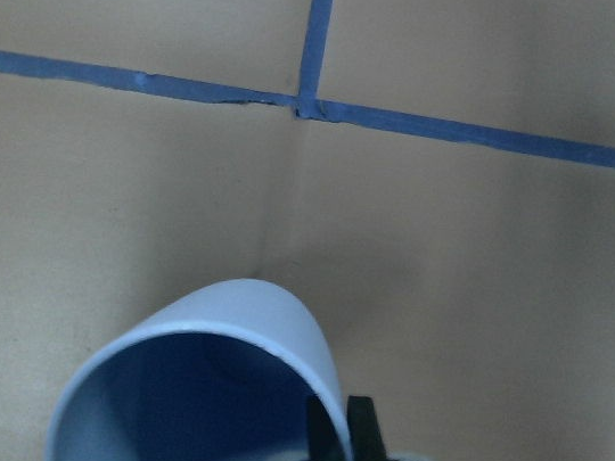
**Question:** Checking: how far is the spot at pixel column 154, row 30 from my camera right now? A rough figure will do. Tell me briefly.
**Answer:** Maybe 247 mm.

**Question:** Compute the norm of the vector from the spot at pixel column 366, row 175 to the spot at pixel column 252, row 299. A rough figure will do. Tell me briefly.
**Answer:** Around 89 mm.

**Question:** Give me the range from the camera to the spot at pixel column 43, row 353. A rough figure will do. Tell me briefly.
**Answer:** Somewhere near 244 mm.

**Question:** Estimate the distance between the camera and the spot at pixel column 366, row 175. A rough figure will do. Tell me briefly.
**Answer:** Somewhere near 251 mm.

